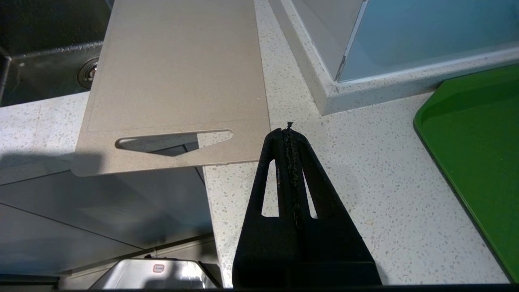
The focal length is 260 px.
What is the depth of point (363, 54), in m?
0.290
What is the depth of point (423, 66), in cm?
33.9
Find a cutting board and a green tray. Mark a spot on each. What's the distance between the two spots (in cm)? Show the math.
Cutting board: pixel (179, 85), depth ≈ 37.4 cm
Green tray: pixel (467, 117), depth ≈ 35.6 cm
Offset across the image ≈ 40.7 cm
Depth offset = 37.4 − 35.6 = 1.8 cm
Distance = √(offset across the image² + depth offset²) = √(40.7² + 1.8²) = 40.7 cm
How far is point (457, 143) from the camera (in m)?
0.337
